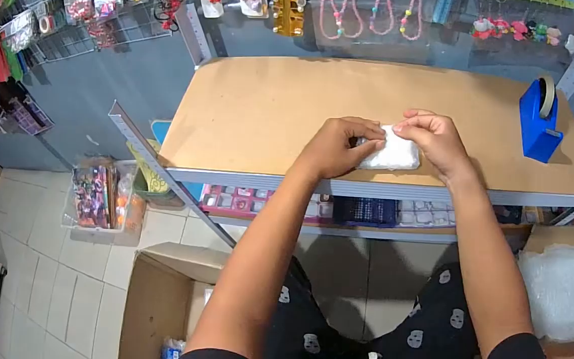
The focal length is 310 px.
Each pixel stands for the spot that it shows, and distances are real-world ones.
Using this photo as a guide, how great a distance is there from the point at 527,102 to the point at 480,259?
37.6 centimetres

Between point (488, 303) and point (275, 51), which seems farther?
point (275, 51)

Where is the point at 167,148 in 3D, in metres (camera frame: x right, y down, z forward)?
(-0.231, -0.058, 0.564)

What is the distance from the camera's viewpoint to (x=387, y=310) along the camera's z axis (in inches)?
40.60

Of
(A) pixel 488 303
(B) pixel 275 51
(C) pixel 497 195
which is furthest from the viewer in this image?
(B) pixel 275 51

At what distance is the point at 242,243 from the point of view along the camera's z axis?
0.393 metres

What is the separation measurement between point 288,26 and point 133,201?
1074mm

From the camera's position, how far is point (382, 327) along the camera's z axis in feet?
3.196

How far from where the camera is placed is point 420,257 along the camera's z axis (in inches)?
40.38

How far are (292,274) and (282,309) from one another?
91 millimetres

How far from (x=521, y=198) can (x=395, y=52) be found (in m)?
0.399

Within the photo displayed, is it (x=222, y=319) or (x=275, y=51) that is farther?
(x=275, y=51)

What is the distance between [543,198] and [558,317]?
33.3 cm

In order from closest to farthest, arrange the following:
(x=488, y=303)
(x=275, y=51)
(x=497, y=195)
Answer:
(x=488, y=303)
(x=497, y=195)
(x=275, y=51)

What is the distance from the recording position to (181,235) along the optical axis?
4.234ft

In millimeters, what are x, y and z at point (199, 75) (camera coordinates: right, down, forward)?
(-201, -226, 645)

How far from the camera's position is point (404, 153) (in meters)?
0.465

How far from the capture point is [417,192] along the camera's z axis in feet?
2.207

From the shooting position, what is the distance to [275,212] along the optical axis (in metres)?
0.407

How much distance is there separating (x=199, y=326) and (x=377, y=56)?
1.994 ft

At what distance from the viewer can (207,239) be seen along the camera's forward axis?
1277mm

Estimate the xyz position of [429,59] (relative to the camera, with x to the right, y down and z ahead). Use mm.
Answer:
(304, -264, 591)
